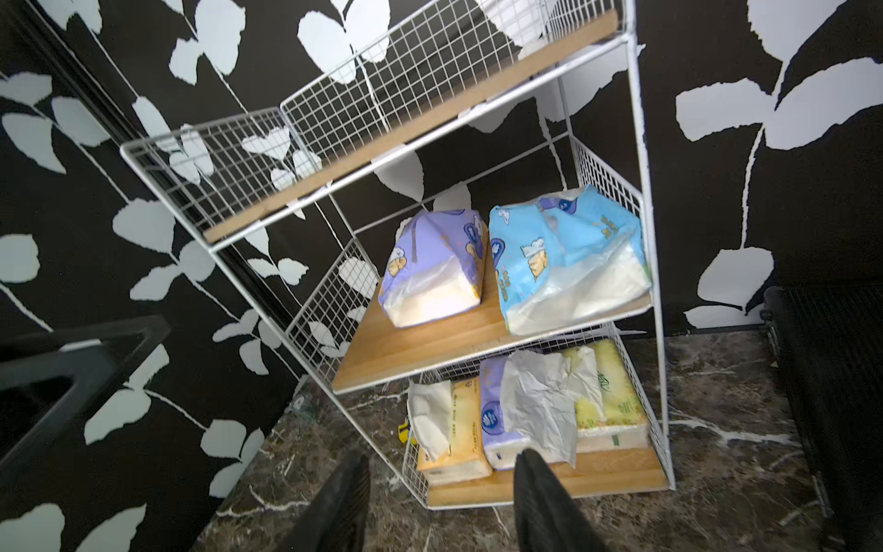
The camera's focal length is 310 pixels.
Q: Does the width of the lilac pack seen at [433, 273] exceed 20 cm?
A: Nope.
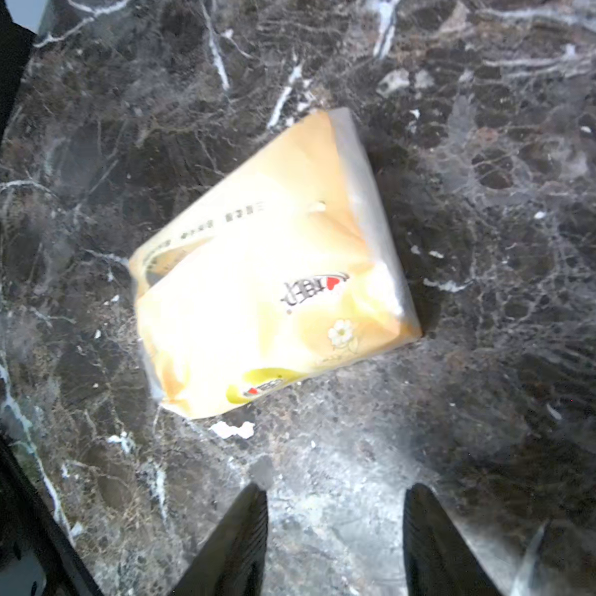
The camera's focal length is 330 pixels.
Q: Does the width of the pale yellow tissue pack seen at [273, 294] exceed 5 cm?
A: Yep.
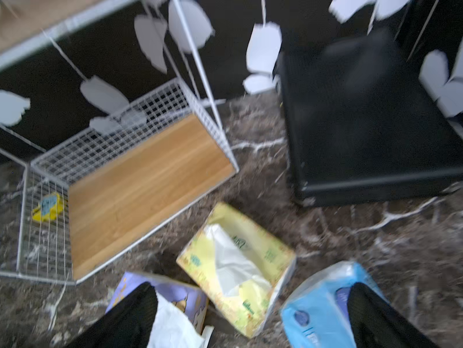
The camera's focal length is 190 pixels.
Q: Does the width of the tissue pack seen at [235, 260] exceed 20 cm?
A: Nope.
